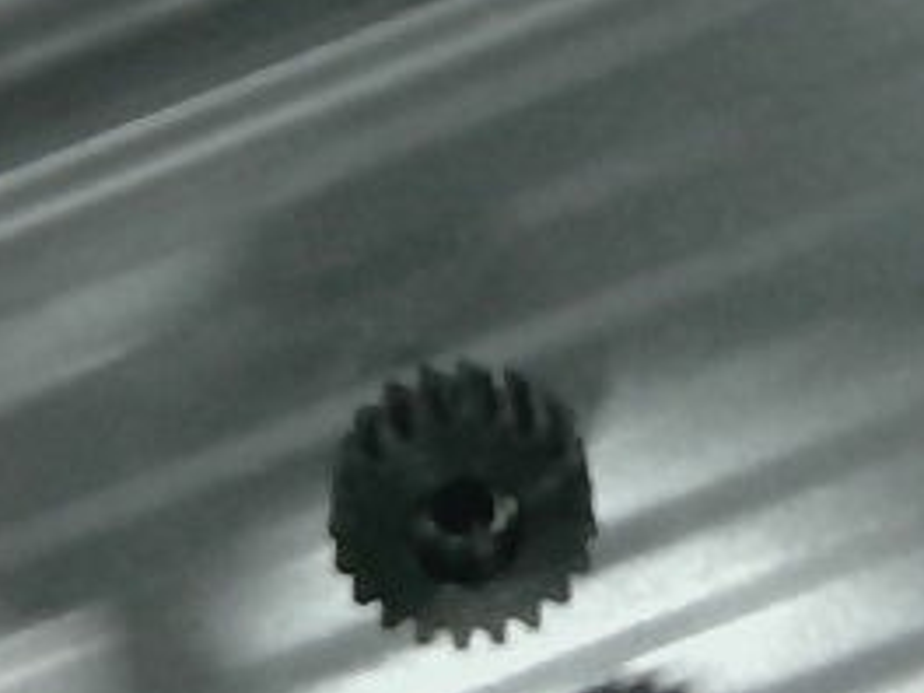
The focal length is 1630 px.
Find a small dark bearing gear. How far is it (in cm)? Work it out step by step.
Location: (460, 481)
Endpoints: (448, 373), (472, 635)
Size in pixels = sqrt((472 - 448)^2 + (635 - 373)^2) = 263 px
Actual size: about 2.1 cm
Depth = focal length * actual size / size in pixels = 1630 * 2.1 / 263 = 13.0 cm
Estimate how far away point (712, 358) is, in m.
0.139
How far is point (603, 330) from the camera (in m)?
0.138
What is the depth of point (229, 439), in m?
0.139
